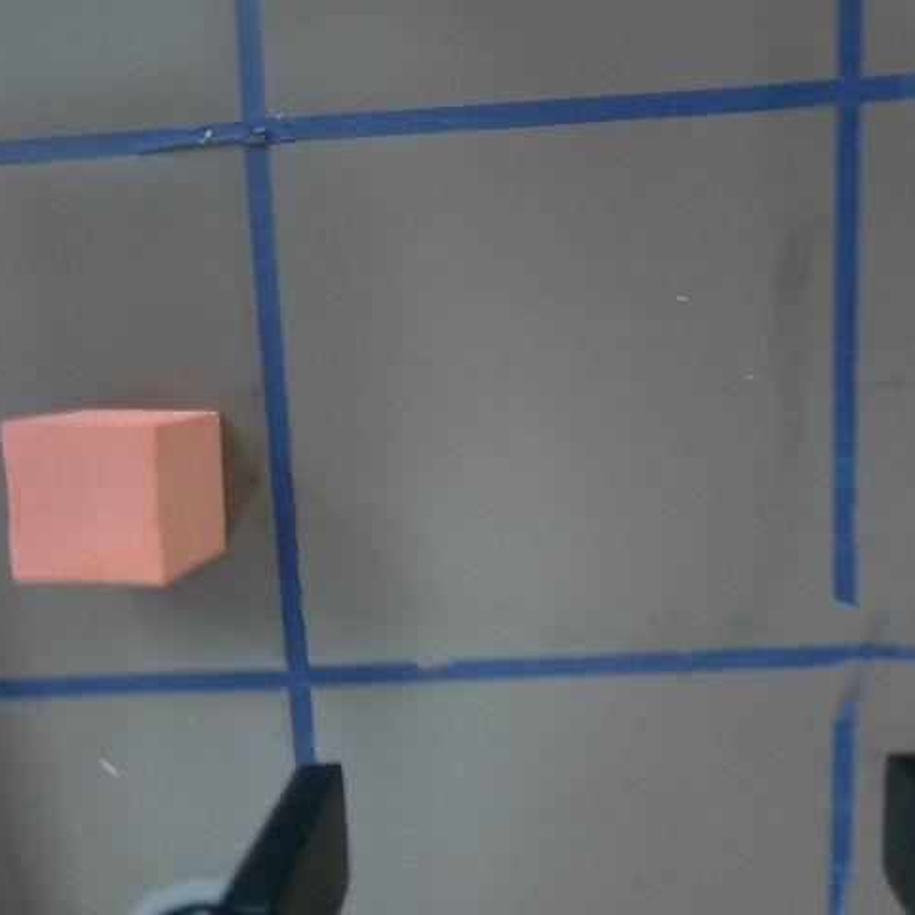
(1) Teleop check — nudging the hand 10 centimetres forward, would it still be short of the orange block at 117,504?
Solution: Yes
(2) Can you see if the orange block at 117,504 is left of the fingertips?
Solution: Yes
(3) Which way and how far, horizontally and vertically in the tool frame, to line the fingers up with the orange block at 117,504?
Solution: 17.1 centimetres left, then 2.5 centimetres up
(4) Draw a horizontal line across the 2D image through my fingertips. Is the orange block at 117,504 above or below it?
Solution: Above
